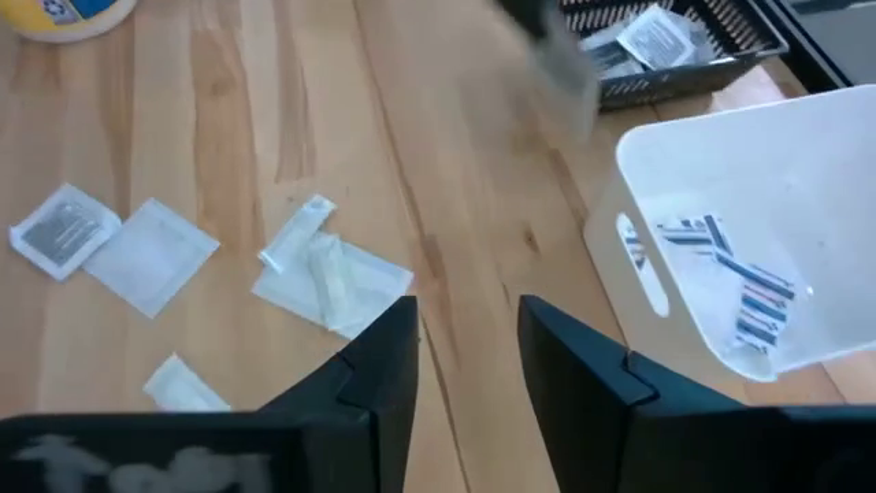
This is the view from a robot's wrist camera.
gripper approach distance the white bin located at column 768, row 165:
21 cm
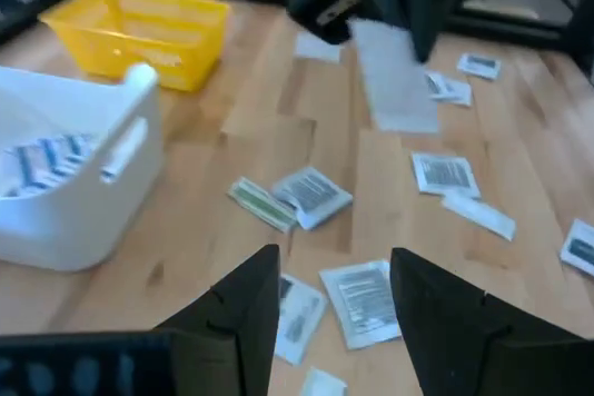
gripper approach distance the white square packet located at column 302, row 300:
10 cm
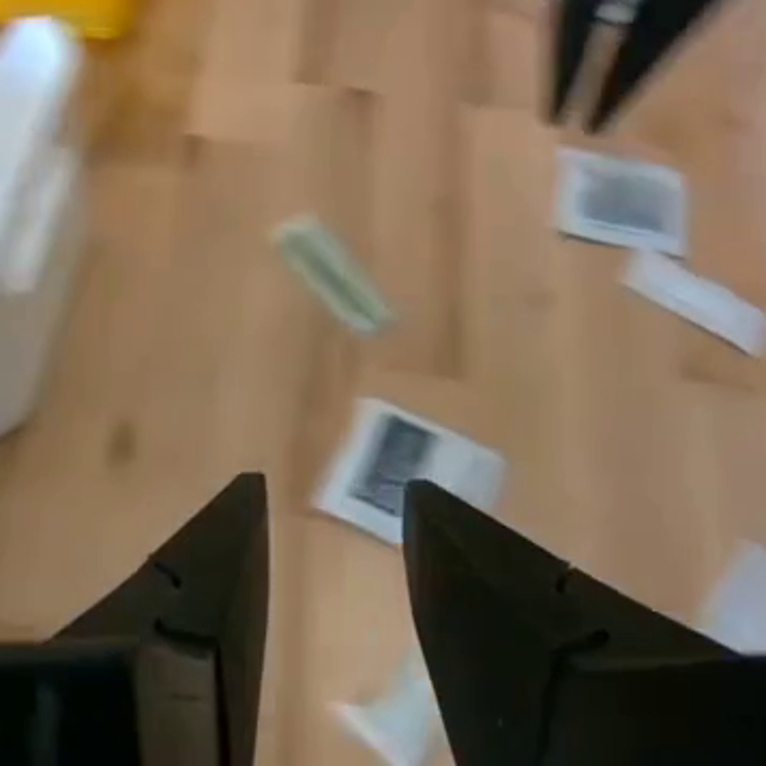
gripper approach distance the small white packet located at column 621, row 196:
23 cm
